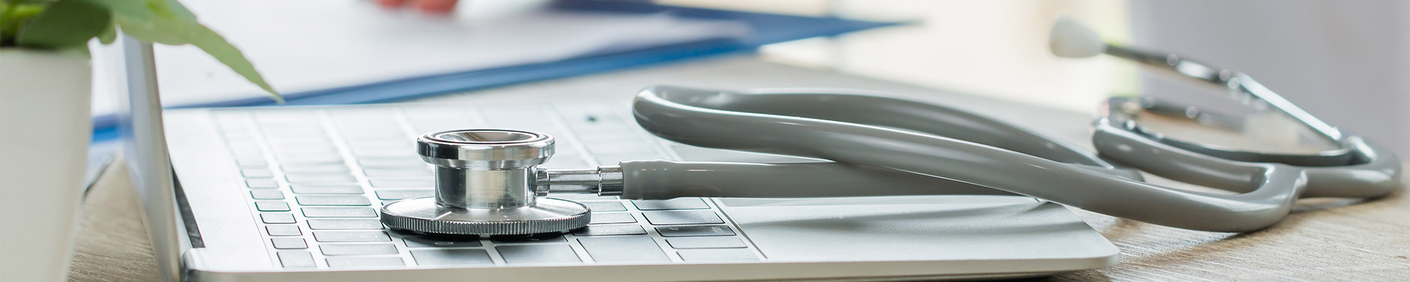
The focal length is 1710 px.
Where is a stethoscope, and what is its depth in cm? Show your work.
Position in the image: (895, 158)
Opposite edges: (381, 214), (1396, 158)
Apparent size = √((1396 − 381)² + (214 − 158)²) = 1017 px
True size ≈ 23.0 cm
Distance from the camera = focal length × true size / apparent size = 1710 × 23.0 / 1017 = 38.7 cm
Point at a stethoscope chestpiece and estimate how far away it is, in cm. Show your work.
Position in the image: (485, 187)
Opposite edges: (382, 206), (585, 206)
Apparent size = 585 − 382 = 203 px
True size ≈ 4.2 cm
Distance from the camera = focal length × true size / apparent size = 1710 × 4.2 / 203 = 35.4 cm
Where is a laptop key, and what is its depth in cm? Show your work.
Position in the image: (623, 248)
Opposite edges: (578, 241), (670, 258)
Apparent size = √((670 − 578)² + (258 − 241)²) = 94 px
True size ≈ 1.9 cm
Distance from the camera = focal length × true size / apparent size = 1710 × 1.9 / 94 = 34.6 cm
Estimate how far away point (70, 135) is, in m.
0.29
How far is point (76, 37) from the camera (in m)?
0.29
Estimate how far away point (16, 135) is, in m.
0.28
